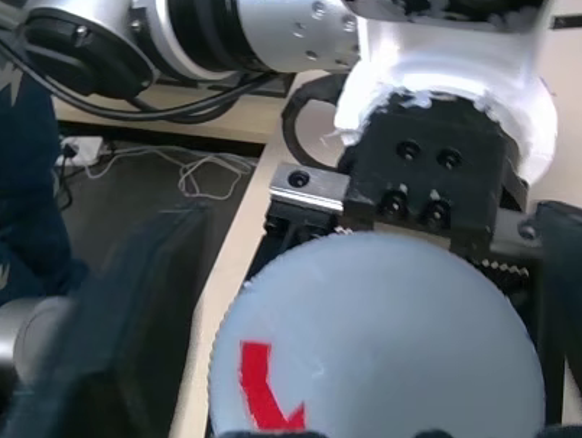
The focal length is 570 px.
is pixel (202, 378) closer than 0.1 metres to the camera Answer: Nope.
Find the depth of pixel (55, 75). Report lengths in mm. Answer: 318 millimetres.
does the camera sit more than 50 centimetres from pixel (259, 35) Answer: Nope.
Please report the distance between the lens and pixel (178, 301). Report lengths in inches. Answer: 4.1 inches.
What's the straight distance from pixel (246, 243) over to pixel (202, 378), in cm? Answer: 9.9 centimetres.
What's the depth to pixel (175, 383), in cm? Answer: 10.1 centimetres.
